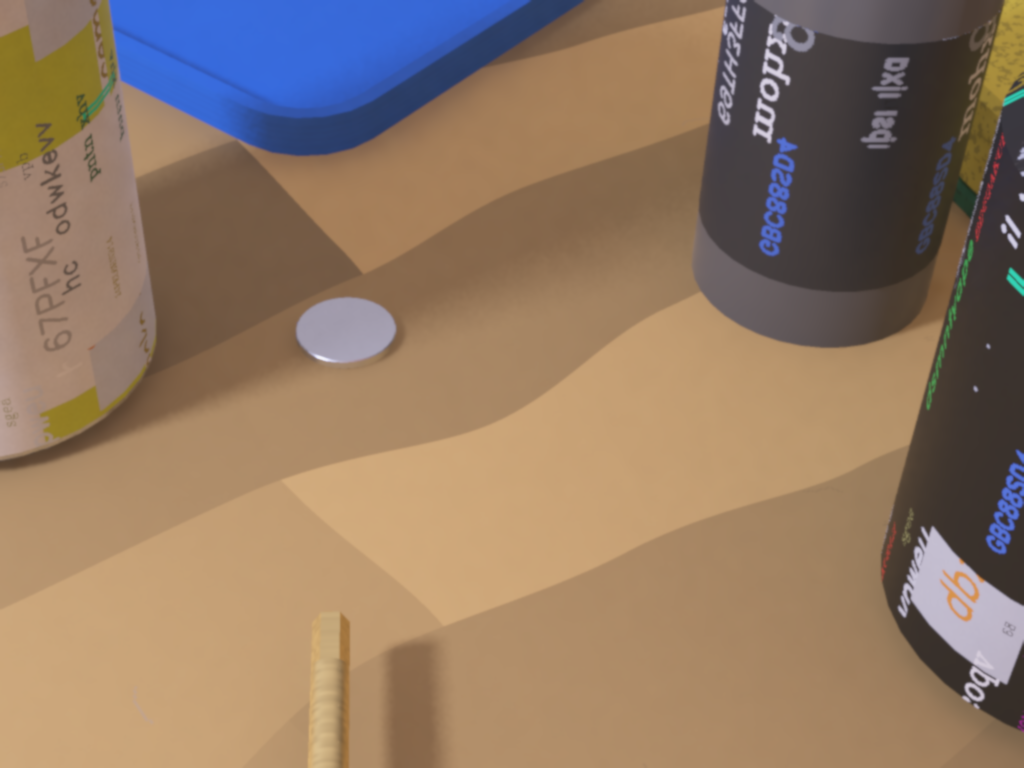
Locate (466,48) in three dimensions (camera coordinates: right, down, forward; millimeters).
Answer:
(-11, -83, 407)

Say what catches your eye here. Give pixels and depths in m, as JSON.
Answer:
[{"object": "coin", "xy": [346, 333], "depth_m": 0.335}]

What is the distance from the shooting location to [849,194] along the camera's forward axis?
1.030 feet

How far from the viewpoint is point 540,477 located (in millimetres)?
309

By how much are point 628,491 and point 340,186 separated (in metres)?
0.11

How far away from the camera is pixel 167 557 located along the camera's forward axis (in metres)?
0.29

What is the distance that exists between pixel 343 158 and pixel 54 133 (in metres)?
0.12

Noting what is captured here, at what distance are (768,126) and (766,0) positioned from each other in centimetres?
2.5

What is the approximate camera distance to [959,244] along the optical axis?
368 mm

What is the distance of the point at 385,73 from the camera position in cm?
40.8

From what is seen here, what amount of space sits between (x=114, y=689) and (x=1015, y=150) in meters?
0.16

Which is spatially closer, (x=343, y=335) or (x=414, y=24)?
(x=343, y=335)

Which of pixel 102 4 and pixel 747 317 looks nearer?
pixel 102 4

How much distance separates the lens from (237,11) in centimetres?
42.8

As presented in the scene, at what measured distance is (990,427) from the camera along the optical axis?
9.35 inches

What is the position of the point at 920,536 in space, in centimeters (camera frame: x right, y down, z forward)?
(6.6, 2.5, 26.4)

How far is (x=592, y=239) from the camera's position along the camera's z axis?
365 mm
